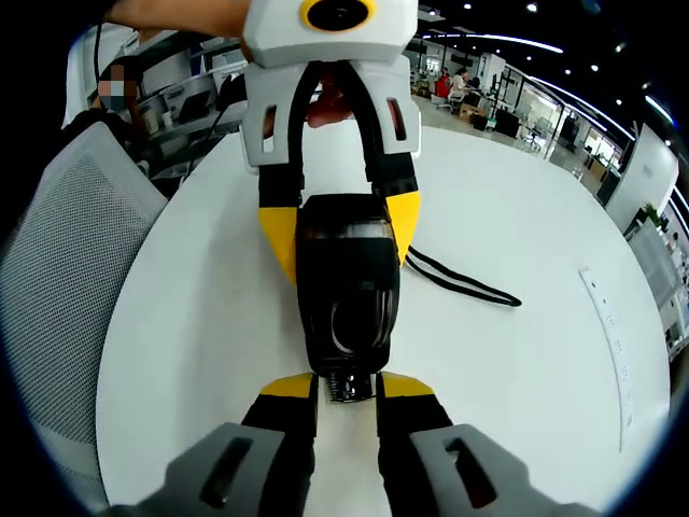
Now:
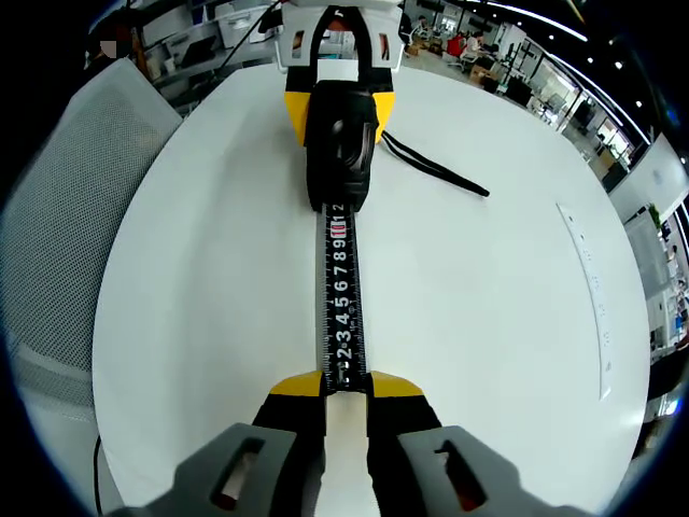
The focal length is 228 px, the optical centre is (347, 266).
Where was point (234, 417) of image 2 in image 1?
out of view
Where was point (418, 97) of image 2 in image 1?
[425, 165]
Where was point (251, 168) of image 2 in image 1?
[236, 296]
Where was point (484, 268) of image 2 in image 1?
[513, 399]
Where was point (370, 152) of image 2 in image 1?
[390, 318]
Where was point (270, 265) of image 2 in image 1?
hidden
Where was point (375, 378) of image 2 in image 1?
on the gripper
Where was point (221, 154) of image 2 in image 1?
[201, 267]
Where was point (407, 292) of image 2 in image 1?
hidden
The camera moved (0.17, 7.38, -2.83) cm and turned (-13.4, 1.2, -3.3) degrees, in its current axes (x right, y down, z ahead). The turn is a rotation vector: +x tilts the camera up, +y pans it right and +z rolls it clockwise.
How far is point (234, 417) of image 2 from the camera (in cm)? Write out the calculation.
Match in image 1: out of view, so can't triangulate
Estimated depth ≈ 10.5 cm
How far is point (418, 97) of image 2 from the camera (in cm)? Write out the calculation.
Match in image 1: (425, 165)
Lens distortion: too large to triangulate
Estimated depth ≈ 29.1 cm
